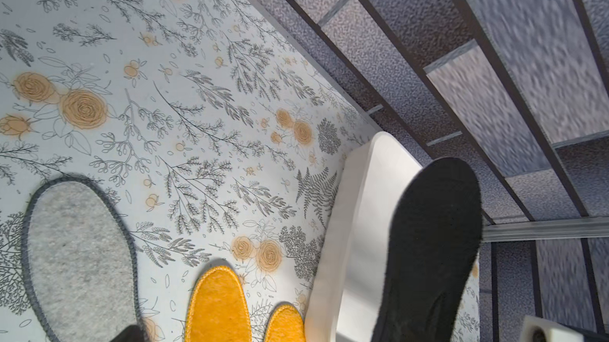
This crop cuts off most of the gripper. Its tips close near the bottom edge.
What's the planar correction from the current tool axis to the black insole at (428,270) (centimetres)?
Right 14.1 cm and down 7.7 cm.
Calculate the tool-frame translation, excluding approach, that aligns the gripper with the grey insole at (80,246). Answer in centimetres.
Left 16.8 cm and down 6.2 cm.
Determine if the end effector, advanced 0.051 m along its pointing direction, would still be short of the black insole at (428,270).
Yes.
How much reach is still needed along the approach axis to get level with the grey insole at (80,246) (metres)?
About 0.125 m.
